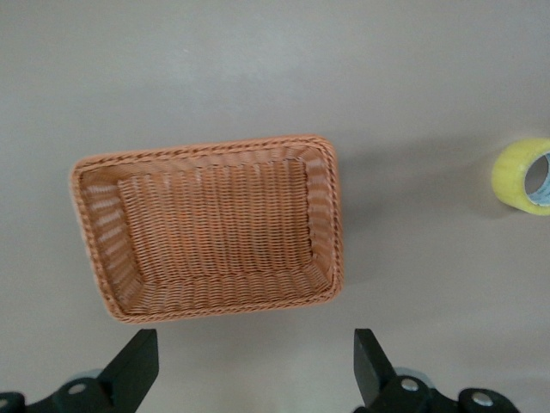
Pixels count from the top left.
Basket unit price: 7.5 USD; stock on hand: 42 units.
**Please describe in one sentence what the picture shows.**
The picture shows an empty, rectangular, brown woven basket on a plain grey surface, with a yellow roll of tape at the right edge and two black gripper fingers at the bottom.

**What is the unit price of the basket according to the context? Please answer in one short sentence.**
The unit price of the basket is 7.5 USD.

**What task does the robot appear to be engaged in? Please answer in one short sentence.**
The robot appears to be positioned to pick up an object or place one in the container, although the exact task is not certain.

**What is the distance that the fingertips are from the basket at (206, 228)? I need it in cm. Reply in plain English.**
About 35.7 cm from the basket at (206, 228).

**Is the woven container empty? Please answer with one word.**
Yes

